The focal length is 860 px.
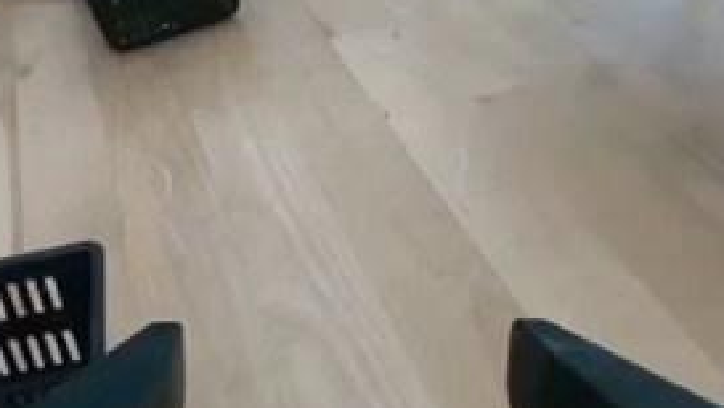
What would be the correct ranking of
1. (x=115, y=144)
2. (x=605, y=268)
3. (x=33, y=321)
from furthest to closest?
(x=115, y=144), (x=605, y=268), (x=33, y=321)

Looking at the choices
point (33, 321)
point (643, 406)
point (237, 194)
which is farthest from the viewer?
point (237, 194)

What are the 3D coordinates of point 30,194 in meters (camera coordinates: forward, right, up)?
(0.411, -0.164, 0.005)

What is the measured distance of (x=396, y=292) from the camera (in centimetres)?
34.4

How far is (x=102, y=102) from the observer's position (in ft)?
1.556

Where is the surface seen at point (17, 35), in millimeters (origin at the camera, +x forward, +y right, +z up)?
(551, -230, 112)

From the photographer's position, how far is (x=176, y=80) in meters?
0.487

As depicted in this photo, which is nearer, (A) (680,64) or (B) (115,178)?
(B) (115,178)

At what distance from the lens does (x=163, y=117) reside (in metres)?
0.457

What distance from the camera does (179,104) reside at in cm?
46.5

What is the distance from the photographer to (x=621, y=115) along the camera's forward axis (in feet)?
1.401

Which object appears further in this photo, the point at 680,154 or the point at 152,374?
the point at 680,154

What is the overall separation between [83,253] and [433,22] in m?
0.290

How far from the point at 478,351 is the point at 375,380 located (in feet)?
0.129

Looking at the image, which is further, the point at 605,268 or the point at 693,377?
the point at 605,268

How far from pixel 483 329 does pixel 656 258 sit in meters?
0.077

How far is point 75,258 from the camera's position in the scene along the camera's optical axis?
29.2 cm

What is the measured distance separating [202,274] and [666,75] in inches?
10.03

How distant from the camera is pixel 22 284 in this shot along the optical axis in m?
0.293

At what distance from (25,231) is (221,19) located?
0.675 feet

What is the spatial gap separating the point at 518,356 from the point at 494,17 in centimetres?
43.1

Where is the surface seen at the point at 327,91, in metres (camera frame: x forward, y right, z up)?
(0.464, -0.020, 0.060)

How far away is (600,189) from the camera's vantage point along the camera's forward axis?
0.384 meters
